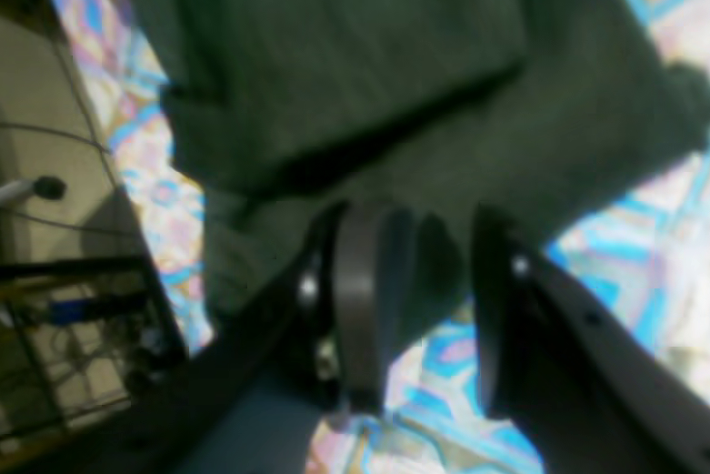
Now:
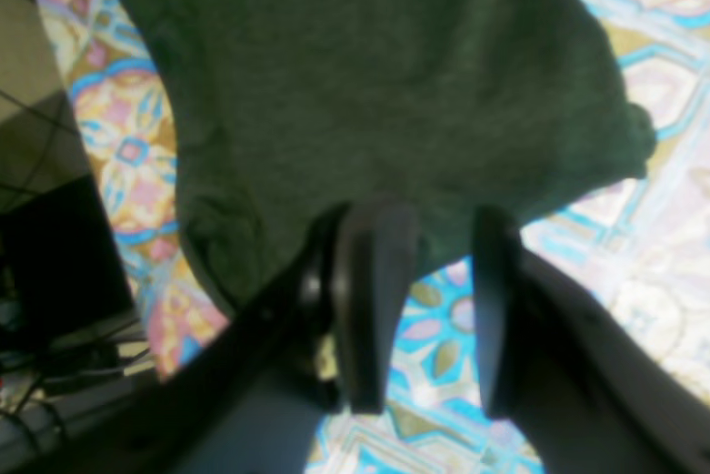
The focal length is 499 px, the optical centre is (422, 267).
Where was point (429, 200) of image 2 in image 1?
[443, 206]
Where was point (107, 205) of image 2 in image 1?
[151, 247]
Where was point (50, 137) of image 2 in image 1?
hidden
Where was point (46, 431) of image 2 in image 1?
hidden
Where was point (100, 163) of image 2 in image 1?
[140, 208]
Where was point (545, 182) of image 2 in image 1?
[580, 166]
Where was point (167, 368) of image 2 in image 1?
hidden
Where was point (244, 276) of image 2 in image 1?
hidden
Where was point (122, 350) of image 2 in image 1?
hidden
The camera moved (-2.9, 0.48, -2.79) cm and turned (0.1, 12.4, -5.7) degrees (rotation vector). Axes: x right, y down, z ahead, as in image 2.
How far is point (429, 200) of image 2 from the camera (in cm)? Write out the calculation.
In image 1: (443, 206)
Lens distortion: small
Corrected for the turn = (443, 206) rotated by (-0.1, -12.4, 5.7) degrees = (340, 203)
Disparity in x = 340 - 429 = -89 px
Pixels from centre = 340 - 422 = -82 px
Depth = (focal length * move right - pixels from centre * move ahead) / disparity = (499 * (-2.9) - (-82) * (-2.79)) / (-89) = (-1447.1 - 228.78) / (-89) = -1675.88 / (-89) = 18.8 cm
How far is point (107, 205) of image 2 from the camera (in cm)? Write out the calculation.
In image 1: (151, 247)
Lens distortion: small
Corrected for the turn = (151, 247) rotated by (-0.1, -12.4, 5.7) degrees = (-6, 208)
Disparity in x = -6 - 107 = -113 px
Pixels from centre = -6 - 422 = -428 px
Depth = (focal length * move right - pixels from centre * move ahead) / disparity = (499 * (-2.9) - (-428) * (-2.79)) / (-113) = (-1447.1 - 1194.12) / (-113) = -2641.22 / (-113) = 23.4 cm
